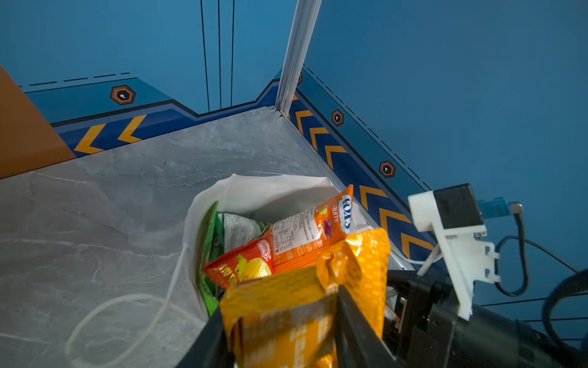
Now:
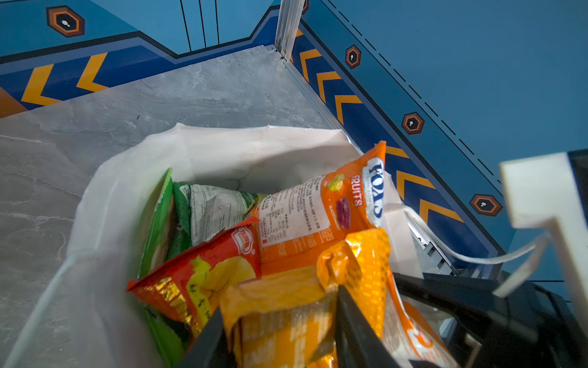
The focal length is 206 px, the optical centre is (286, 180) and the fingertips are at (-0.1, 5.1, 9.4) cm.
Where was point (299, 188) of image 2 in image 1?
[300, 214]
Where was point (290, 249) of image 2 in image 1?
[295, 253]
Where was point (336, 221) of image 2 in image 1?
[324, 233]
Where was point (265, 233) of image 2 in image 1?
[277, 245]
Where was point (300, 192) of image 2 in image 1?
[301, 216]
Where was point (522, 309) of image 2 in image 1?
[428, 282]
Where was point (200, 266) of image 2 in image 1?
[241, 259]
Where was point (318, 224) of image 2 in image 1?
[313, 235]
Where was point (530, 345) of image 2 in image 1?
[427, 297]
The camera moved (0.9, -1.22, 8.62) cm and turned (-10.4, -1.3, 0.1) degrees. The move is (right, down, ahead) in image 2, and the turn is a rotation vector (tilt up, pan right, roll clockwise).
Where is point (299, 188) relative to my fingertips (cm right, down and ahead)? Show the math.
Same point in image 1: (300, 214)
Lens distortion: small, but non-square pixels can throw off triangulation
Depth by eye ≈ 16.0 cm
Right of the camera = (x − centre x) × depth / focal length = (299 − 286) × 16.0 / 206 = 1.0 cm
Down from the camera = (y − centre y) × depth / focal length = (188 − 180) × 16.0 / 206 = 0.6 cm
From the fingertips = (right, down, depth) − fingertips = (1.0, 0.6, 16.0) − (-0.1, 5.1, 9.4) = (1.1, -4.5, 6.6) cm
Would closing now pinch that exact spot? no
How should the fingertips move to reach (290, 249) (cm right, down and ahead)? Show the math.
Same point in image 1: (295, 253)
Lens distortion: small
Without the rotation = (295, 253) rotated by (10.4, 1.3, -0.1) degrees = (299, 213)
Parallax in y = 213 − 249 = -36 px
Pixels from centre = 213 − 180 = 33 px
Depth = (focal length × move down − pixels from centre × move ahead) / parallax = (206 × (-1.22) − 33 × 8.62) / (-36) = (-251.32 − 284.46) / (-36) = -535.78 / (-36) = 14.9 cm
Right of the camera ≈ 0.3 cm
Down from the camera ≈ 4.6 cm
From the fingertips = (right, down, depth) − fingertips = (0.3, 4.6, 14.9) − (-0.1, 5.1, 9.4) = (0.4, -0.5, 5.5) cm
Would closing now pinch that exact spot? no
